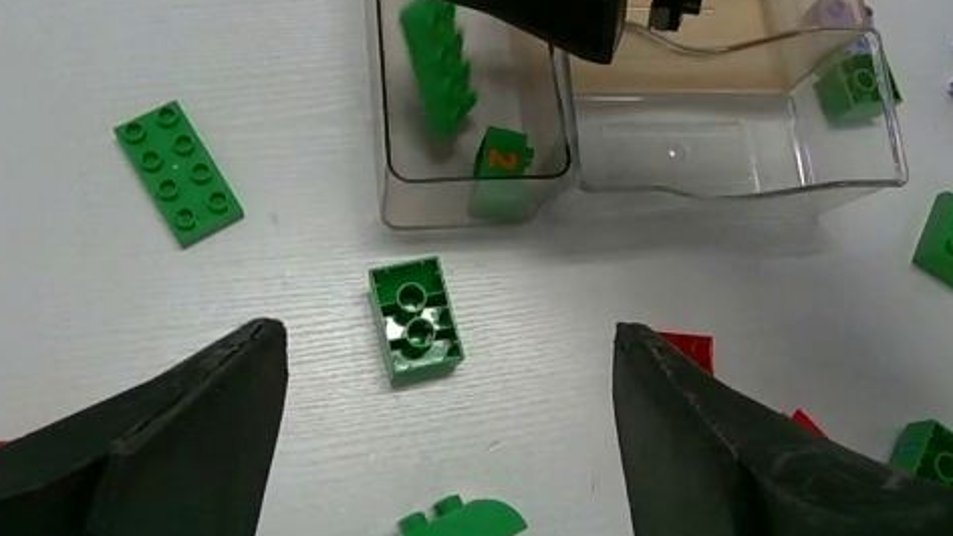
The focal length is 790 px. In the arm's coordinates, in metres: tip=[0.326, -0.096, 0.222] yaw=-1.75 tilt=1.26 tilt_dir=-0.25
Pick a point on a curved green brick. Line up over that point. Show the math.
Curved green brick: pixel (460, 534)
Going straight down, the gripper lands at: (367, 463)
Offset right in the image ≈ 0.036 m
Offset up in the image ≈ -0.029 m
Image right, in the arm's axes = (cos(yaw), sin(yaw)) = (cos(-1.75), sin(-1.75)) = (-0.178, -0.984)
Image up, in the arm's axes = (-sin(yaw), cos(yaw)) = (0.984, -0.178)
Move = offset right × image right + offset up × image up = 0.036 × (-0.178, -0.984) + (-0.029) × (0.984, -0.178) = (-0.035, -0.030) m
New position = tip + move = (0.326, -0.096) + (-0.035, -0.030) = (0.291, -0.126) m
Length of the move = √((-0.035)² + (-0.030)²) = 0.046 m
Lined up before moving (within 0.02 m)? 0.046 ≥ 0.02, so no
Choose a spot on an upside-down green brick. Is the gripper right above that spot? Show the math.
Upside-down green brick: pixel (416, 319)
Going straight down, the gripper lands at: (367, 463)
Offset right in the image ≈ 0.017 m
Offset up in the image ≈ 0.059 m
Image right, in the arm's axes = (cos(yaw), sin(yaw)) = (cos(-1.75), sin(-1.75)) = (-0.178, -0.984)
Image up, in the arm's axes = (-sin(yaw), cos(yaw)) = (0.984, -0.178)
Move = offset right × image right + offset up × image up = 0.017 × (-0.178, -0.984) + 0.059 × (0.984, -0.178) = (0.055, -0.027) m
New position = tip + move = (0.326, -0.096) + (0.055, -0.027) = (0.381, -0.123) m
Length of the move = √(0.055² + (-0.027)²) = 0.061 m
Lined up (within 0.02 m)? 0.061 ≥ 0.02, so no
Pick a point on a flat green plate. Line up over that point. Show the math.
Flat green plate: pixel (178, 172)
Going straight down, the gripper lands at: (367, 463)
Offset right in the image ≈ -0.093 m
Offset up in the image ≈ 0.125 m
Image right, in the arm's axes = (cos(yaw), sin(yaw)) = (cos(-1.75), sin(-1.75)) = (-0.178, -0.984)
Image up, in the arm's axes = (-sin(yaw), cos(yaw)) = (0.984, -0.178)
Move = offset right × image right + offset up × image up = -0.093 × (-0.178, -0.984) + 0.125 × (0.984, -0.178) = (0.140, 0.069) m
New position = tip + move = (0.326, -0.096) + (0.140, 0.069) = (0.466, -0.027) m
Length of the move = √(0.140² + 0.069²) = 0.156 m
Lined up before moving (within 0.02 m)? 0.156 ≥ 0.02, so no
